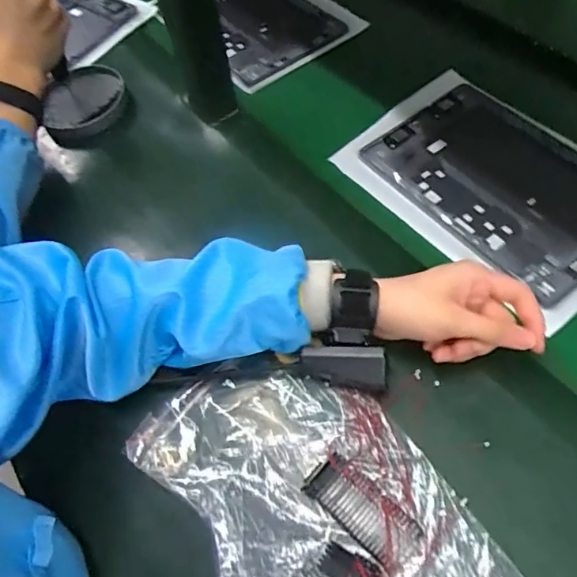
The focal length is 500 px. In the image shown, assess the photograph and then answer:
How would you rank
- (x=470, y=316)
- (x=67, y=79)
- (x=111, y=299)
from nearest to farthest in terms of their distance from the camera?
(x=470, y=316) < (x=111, y=299) < (x=67, y=79)

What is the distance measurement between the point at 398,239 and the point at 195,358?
0.24 metres

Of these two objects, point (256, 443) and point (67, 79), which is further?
point (67, 79)

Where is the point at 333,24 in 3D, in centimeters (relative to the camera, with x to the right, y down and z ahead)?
(6.3, -37.0, 69.6)

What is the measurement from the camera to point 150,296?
382mm

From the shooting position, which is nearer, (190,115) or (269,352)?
(269,352)

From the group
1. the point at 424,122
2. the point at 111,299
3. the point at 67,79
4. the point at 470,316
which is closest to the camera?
the point at 470,316

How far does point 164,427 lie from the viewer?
1.356 feet

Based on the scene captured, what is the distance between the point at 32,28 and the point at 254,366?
0.44 m

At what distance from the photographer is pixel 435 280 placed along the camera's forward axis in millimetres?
380

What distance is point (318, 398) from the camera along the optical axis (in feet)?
1.36

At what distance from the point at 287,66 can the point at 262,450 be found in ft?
1.62

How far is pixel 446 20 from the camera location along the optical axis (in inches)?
25.70

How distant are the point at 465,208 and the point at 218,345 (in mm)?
288

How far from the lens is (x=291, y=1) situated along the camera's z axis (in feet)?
2.36

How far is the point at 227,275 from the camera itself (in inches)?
15.22

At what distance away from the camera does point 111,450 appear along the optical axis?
0.41m

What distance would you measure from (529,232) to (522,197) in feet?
0.15

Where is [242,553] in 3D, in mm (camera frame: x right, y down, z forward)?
(-34, 196, 366)

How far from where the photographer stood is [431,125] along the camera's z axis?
56.8 centimetres

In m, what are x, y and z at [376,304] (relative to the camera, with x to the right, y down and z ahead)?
(0.068, 0.013, 0.383)

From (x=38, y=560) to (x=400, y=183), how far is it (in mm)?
445

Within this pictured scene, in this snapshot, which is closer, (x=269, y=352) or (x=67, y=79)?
(x=269, y=352)
